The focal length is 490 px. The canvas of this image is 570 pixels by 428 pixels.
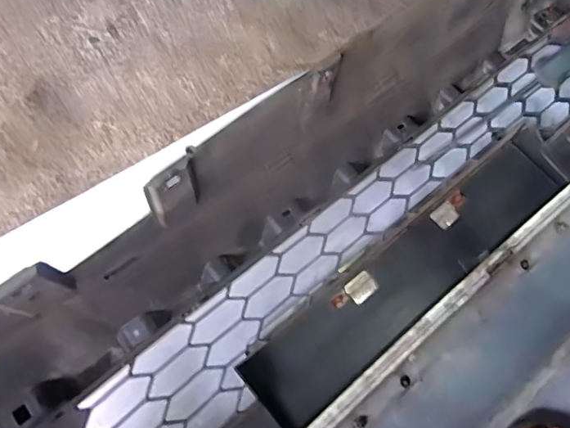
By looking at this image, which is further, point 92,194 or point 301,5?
point 301,5

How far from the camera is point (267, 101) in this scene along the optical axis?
412 millimetres

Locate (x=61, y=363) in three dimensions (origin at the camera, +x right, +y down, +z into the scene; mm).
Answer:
(-212, 138, 506)

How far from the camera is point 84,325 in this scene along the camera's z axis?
1.608 ft

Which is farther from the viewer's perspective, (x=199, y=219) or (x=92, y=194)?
(x=92, y=194)

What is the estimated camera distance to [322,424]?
0.544 m

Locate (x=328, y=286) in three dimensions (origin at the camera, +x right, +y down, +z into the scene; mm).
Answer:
(55, 85, 616)

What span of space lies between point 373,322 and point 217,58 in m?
0.453

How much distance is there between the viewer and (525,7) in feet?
2.163

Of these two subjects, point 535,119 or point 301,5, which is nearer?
point 535,119

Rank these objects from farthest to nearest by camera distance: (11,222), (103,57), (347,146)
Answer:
1. (103,57)
2. (11,222)
3. (347,146)

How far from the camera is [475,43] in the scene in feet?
2.083

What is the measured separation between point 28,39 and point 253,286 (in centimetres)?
56.0

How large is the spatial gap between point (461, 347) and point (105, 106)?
1.928 ft

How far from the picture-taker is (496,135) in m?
0.652

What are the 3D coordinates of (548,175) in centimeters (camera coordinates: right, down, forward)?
(36.2, -5.4, 64.9)

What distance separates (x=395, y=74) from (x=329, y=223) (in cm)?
19.6

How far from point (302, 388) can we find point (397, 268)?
18.4 cm

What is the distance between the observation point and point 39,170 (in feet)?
2.318

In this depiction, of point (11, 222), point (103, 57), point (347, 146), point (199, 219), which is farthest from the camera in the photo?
point (103, 57)

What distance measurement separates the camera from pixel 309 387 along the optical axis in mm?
588

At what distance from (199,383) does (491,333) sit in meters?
0.341

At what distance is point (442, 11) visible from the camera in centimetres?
52.6
